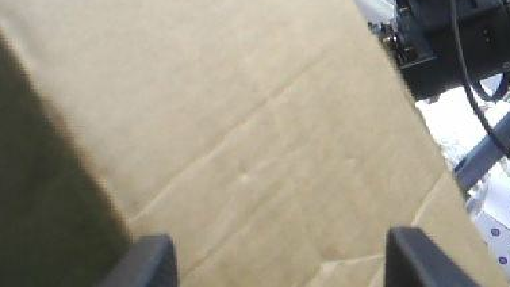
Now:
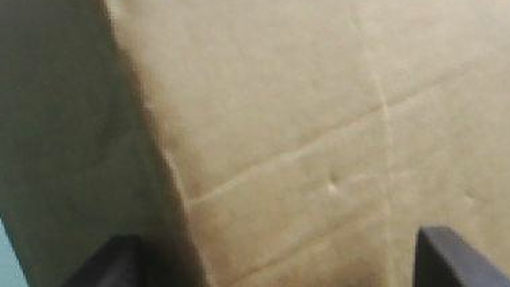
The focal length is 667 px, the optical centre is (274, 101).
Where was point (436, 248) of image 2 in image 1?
on the gripper
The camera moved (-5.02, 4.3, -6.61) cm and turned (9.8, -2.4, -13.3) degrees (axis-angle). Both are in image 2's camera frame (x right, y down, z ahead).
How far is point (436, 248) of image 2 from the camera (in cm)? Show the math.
Match in image 1: it moves with the camera, so can't triangulate
Estimated depth ≈ 10.5 cm
